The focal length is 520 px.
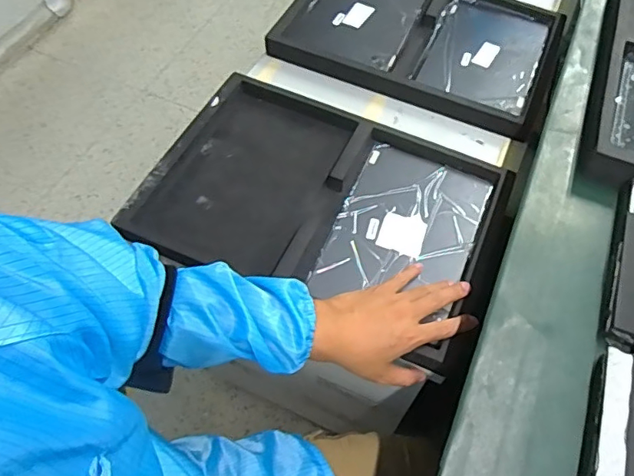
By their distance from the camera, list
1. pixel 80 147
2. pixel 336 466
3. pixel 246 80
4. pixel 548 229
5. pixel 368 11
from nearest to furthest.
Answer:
pixel 548 229 → pixel 336 466 → pixel 246 80 → pixel 368 11 → pixel 80 147

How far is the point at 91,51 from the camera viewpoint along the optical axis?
5.198 ft

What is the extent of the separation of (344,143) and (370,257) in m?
0.18

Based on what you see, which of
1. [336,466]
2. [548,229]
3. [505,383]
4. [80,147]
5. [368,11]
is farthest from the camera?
[80,147]

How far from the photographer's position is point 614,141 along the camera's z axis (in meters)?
0.55

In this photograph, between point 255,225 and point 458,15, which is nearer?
point 255,225

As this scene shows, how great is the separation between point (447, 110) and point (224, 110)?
324 millimetres

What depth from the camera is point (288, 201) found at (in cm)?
67.7

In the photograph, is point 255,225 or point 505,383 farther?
point 255,225

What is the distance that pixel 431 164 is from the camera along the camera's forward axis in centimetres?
70.4

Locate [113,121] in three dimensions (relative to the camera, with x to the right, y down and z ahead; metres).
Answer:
(-0.553, -0.318, 1.473)

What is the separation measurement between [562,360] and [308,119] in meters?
0.47

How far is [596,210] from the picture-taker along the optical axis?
1.767ft

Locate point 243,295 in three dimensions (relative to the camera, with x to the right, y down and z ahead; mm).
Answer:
(-70, 55, 507)

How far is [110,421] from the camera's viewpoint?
29.5cm

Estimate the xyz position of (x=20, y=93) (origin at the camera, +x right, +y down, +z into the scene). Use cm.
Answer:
(-81.0, -39.7, 149.9)

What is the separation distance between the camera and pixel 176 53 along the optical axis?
5.300ft

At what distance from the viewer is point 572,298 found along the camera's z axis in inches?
19.35

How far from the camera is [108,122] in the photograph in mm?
1470

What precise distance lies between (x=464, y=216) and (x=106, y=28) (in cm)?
140.4

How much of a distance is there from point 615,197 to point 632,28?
26.7cm

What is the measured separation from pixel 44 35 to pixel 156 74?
0.35 metres

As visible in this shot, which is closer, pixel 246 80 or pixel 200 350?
pixel 200 350
